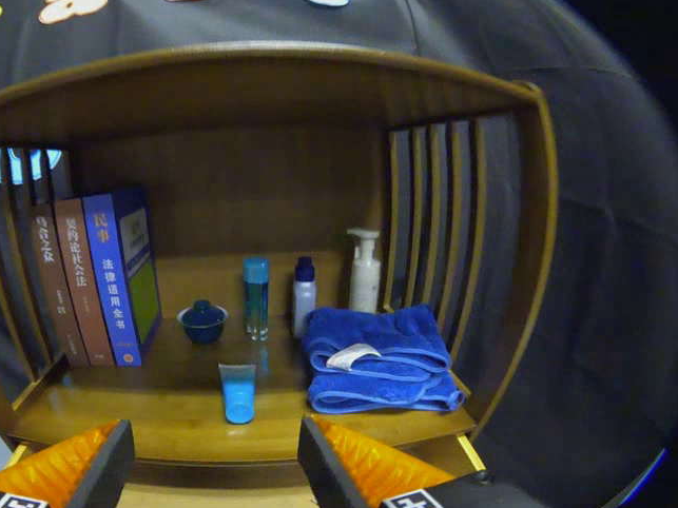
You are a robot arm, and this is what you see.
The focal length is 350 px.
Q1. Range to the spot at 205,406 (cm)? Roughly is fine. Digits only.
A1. 33

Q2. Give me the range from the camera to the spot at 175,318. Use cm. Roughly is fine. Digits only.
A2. 55

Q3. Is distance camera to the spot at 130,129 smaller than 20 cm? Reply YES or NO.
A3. NO

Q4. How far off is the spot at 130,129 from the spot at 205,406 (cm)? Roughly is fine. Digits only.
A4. 43

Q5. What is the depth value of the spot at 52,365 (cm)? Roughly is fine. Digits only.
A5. 32

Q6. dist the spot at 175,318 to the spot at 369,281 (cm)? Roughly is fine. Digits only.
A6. 34

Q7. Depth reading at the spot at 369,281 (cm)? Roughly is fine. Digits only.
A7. 52

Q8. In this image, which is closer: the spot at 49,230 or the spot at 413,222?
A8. spot at 49,230

